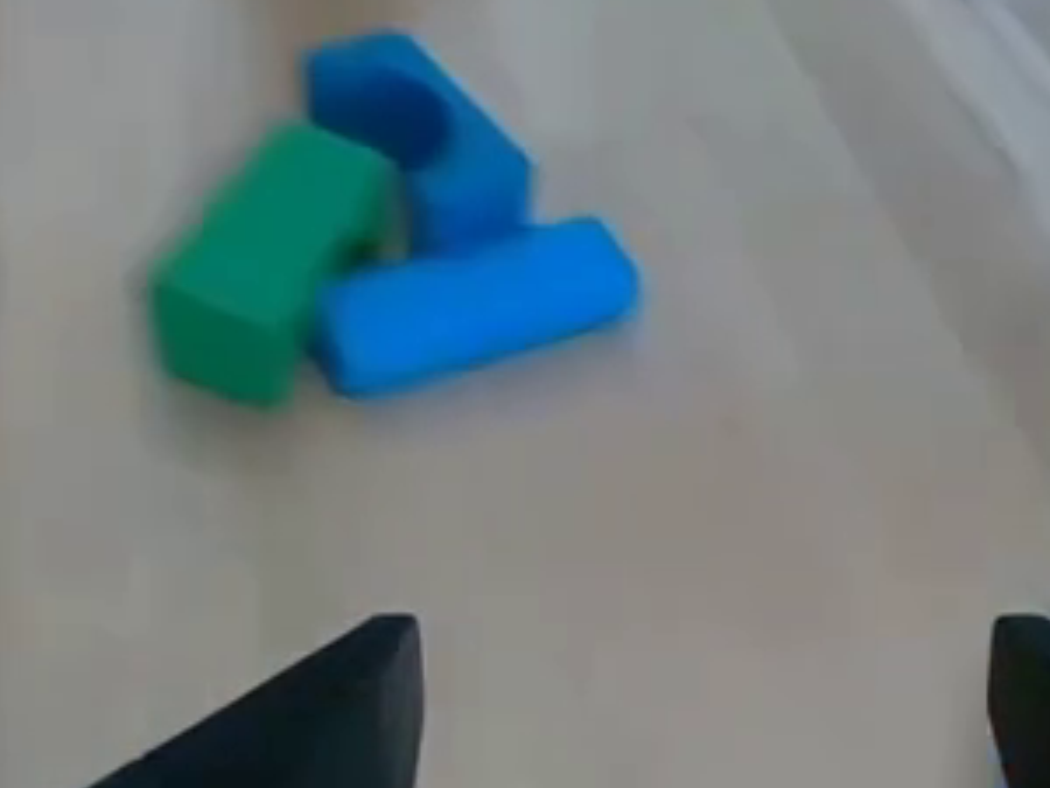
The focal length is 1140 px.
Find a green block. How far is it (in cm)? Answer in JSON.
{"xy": [288, 229], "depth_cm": 24.7}
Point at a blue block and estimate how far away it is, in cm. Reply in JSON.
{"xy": [390, 99], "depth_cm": 28.1}
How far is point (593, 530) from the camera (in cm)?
25.0
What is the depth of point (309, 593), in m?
0.230
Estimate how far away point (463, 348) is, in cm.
26.1
